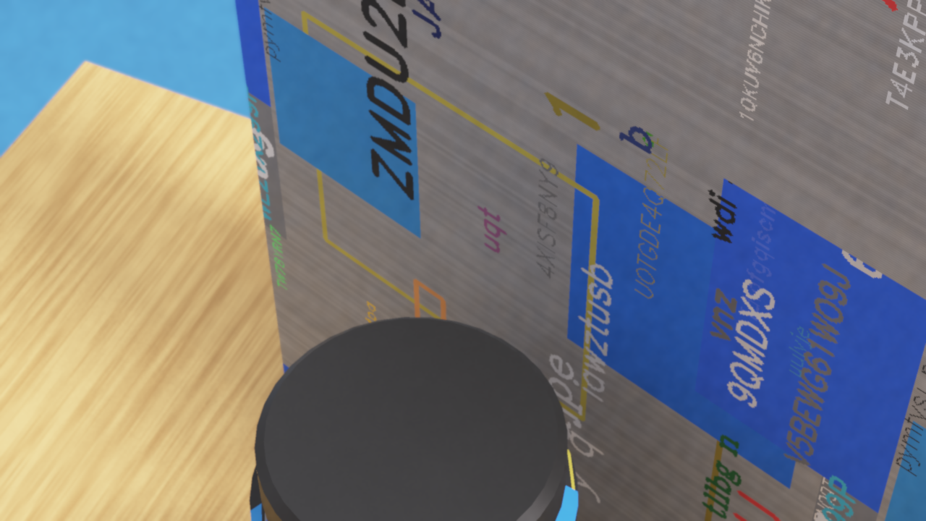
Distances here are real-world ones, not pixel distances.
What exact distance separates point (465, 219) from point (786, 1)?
0.13 m

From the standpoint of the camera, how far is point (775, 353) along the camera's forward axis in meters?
0.37

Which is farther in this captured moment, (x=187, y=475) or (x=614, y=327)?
(x=187, y=475)

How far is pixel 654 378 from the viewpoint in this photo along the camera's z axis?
0.41 m

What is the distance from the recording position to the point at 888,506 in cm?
37.4

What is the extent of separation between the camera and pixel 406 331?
15.35 inches

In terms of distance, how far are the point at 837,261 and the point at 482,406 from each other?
78 millimetres

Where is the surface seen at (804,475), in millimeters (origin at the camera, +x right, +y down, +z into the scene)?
(68, 43, 388)

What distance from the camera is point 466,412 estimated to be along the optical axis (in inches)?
14.83

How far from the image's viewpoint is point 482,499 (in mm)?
363

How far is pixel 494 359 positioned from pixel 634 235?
3.7 cm

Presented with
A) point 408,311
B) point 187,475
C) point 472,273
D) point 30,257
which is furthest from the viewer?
point 30,257

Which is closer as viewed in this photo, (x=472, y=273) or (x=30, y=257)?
(x=472, y=273)

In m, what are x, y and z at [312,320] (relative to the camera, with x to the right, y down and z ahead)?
(-0.039, 0.016, 0.506)

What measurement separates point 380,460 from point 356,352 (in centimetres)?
2.7

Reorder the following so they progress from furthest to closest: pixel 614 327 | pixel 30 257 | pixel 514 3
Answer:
pixel 30 257, pixel 614 327, pixel 514 3

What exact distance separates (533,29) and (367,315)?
0.14 m

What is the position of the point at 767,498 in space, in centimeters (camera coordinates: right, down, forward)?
(6.3, 4.9, 40.3)

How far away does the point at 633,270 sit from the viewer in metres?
0.39

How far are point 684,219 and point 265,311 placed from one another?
241mm

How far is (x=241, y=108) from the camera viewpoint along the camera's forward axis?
1.88m

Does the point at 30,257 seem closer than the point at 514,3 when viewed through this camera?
No

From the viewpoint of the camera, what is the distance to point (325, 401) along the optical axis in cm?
37.8
